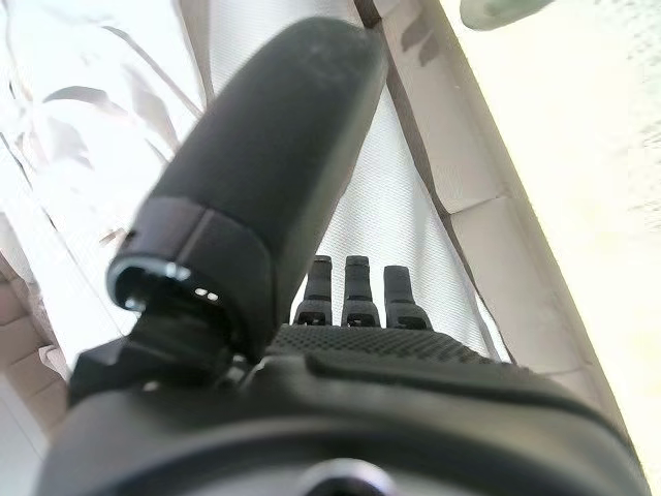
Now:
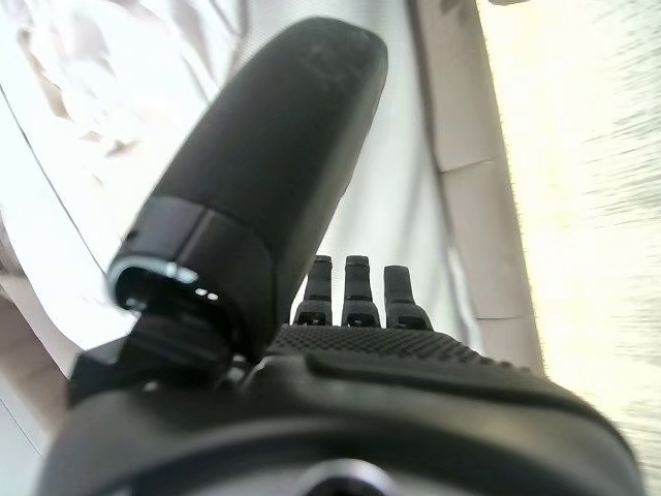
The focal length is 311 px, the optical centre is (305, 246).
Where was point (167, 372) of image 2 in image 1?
on the gripper
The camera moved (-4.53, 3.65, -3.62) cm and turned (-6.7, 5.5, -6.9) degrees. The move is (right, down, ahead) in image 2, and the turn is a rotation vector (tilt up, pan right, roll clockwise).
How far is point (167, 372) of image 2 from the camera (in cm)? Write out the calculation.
Same point in image 1: it moves with the camera, so can't triangulate
Depth: about 4.8 cm
